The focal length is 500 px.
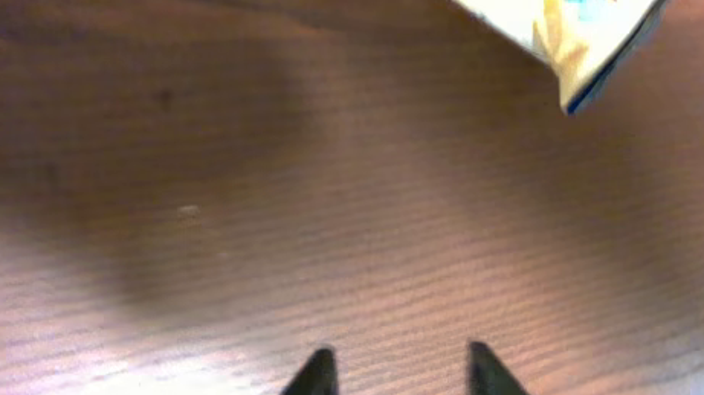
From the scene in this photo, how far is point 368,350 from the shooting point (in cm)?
17.5

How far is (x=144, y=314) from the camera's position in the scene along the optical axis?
0.509ft

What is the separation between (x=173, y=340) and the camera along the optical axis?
157 mm

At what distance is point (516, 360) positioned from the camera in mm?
193

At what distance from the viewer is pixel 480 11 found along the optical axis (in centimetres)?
19.3

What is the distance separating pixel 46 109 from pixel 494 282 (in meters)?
0.162

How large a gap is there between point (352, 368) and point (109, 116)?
113mm

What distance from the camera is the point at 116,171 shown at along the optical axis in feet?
0.512

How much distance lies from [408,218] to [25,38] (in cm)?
13.2

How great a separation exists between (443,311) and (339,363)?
44 mm

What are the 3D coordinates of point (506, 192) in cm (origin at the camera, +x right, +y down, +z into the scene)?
(6.3, -0.2, 19.7)

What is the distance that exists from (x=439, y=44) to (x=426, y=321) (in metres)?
0.107

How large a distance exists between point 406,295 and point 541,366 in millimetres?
69

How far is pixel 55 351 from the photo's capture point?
0.148m

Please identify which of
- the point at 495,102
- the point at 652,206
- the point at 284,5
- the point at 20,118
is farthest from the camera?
the point at 652,206

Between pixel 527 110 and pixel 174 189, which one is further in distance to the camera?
pixel 527 110

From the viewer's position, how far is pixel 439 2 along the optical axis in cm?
19.5

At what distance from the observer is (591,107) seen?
0.214 meters

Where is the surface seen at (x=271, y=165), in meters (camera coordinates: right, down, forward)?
(-0.027, -0.011, 0.170)

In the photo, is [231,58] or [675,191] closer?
[231,58]

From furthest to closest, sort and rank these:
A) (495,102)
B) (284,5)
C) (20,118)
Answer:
1. (495,102)
2. (284,5)
3. (20,118)

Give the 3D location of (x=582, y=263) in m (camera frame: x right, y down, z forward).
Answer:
(0.100, 0.028, 0.206)

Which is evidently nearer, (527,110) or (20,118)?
(20,118)
